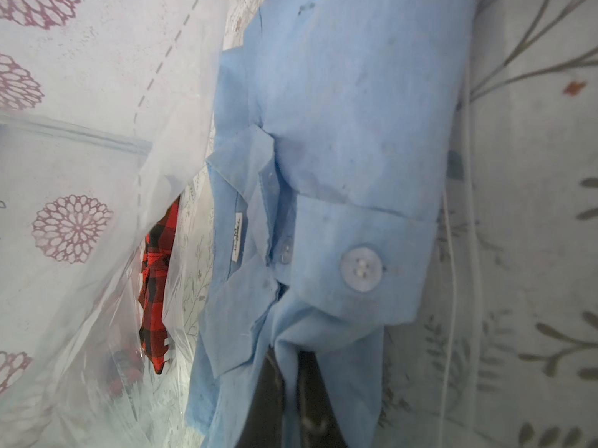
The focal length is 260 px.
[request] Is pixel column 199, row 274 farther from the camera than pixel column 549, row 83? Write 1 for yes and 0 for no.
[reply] 1
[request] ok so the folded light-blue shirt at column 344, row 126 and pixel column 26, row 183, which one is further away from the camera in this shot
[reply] pixel column 26, row 183
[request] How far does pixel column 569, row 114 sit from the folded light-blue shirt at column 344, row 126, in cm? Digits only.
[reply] 6.6
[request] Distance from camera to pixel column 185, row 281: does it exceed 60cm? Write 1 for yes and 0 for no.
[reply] 0
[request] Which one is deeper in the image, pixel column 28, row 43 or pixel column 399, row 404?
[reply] pixel column 28, row 43
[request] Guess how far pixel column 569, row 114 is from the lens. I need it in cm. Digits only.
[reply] 7.8
